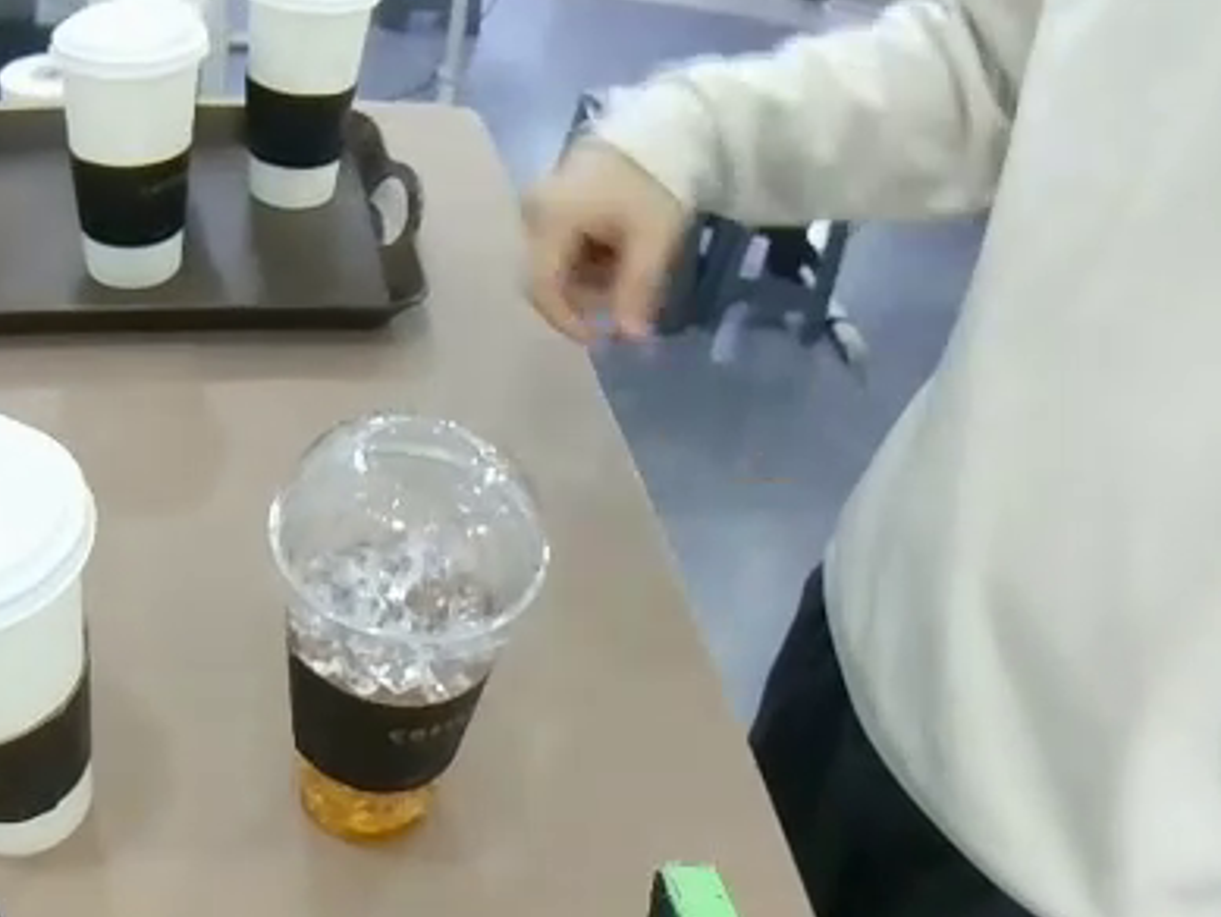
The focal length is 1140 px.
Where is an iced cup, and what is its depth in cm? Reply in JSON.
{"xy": [406, 529], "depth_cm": 33.5}
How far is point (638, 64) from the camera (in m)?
3.53
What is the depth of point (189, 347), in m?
0.66
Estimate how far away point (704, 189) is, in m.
0.54
